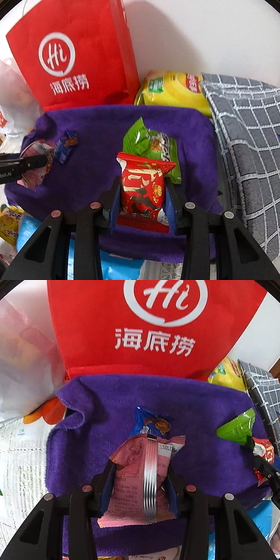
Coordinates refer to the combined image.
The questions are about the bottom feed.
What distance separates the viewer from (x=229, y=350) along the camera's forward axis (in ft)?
0.452

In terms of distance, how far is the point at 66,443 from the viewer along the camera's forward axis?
117 millimetres

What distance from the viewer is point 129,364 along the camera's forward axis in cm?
16.2

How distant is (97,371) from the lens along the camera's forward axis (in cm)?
16.1

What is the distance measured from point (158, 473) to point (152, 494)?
0.016 m

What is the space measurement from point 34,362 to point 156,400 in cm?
18.2

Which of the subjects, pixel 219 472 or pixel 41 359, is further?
pixel 219 472

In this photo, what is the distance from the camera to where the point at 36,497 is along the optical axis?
10.6 cm

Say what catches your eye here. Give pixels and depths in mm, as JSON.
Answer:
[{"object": "pink snack packet", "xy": [138, 478], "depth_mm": 84}, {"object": "red tote bag", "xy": [102, 327], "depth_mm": 110}, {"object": "purple towel", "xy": [205, 431], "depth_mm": 186}, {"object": "blue snack packet", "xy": [151, 423], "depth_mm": 160}]

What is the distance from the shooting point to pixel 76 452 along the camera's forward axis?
0.128 meters

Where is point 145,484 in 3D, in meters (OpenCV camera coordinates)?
(0.004, 0.043, 0.081)

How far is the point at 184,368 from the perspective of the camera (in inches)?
6.75

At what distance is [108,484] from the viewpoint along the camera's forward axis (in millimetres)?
79

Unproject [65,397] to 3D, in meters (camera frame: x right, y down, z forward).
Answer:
(-0.087, -0.028, 0.137)

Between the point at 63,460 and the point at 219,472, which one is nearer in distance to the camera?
the point at 63,460

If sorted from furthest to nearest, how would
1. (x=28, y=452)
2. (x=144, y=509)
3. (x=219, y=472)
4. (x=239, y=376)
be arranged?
(x=239, y=376) → (x=219, y=472) → (x=28, y=452) → (x=144, y=509)

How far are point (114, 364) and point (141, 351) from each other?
3.9cm

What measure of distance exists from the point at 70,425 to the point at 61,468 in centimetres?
4.4
